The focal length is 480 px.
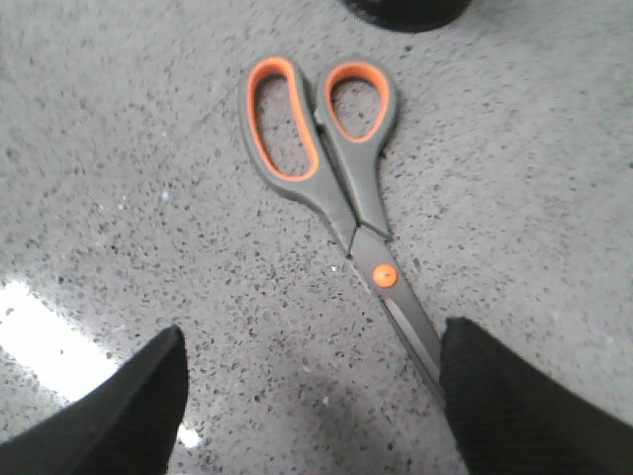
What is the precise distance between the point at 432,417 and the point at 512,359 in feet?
0.39

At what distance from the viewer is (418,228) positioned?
0.23 m

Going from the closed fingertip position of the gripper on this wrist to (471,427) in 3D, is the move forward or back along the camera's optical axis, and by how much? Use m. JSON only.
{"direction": "back", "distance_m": 0.019}

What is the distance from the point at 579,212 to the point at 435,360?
103 millimetres

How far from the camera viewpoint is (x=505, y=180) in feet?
0.78

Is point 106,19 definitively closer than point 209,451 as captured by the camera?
No

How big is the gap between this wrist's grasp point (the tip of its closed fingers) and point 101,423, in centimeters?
5.5

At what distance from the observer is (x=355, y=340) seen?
8.13 inches

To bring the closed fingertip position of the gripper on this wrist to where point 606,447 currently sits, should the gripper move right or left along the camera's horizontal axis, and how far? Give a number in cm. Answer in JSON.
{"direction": "right", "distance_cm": 3.7}

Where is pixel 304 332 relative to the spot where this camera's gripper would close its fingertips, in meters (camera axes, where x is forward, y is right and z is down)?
(0.089, -0.008, 0.013)

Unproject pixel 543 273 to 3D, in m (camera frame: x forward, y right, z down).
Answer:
(0.221, 0.101, 0.021)

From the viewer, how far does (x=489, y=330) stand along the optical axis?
211 millimetres

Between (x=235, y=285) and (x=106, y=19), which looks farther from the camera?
(x=106, y=19)

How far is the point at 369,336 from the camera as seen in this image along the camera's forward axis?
0.21m

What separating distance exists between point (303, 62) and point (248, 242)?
0.331ft

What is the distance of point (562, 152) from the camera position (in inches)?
9.58

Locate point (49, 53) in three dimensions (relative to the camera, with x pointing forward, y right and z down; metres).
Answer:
(0.243, -0.134, -0.086)

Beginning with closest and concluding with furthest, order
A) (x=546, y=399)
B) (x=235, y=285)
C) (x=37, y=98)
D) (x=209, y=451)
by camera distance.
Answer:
1. (x=546, y=399)
2. (x=209, y=451)
3. (x=235, y=285)
4. (x=37, y=98)

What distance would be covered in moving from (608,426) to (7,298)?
0.22 meters

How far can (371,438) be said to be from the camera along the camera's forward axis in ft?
0.64

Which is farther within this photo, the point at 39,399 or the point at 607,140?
the point at 607,140

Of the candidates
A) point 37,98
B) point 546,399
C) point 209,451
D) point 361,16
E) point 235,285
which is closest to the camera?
point 546,399

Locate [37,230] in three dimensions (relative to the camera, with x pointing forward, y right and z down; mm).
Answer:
(213, -124, 1)

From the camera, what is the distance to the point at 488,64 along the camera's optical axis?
0.26 metres

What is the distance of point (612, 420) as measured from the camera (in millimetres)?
73

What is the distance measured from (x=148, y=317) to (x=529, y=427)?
167 mm

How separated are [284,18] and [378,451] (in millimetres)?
216
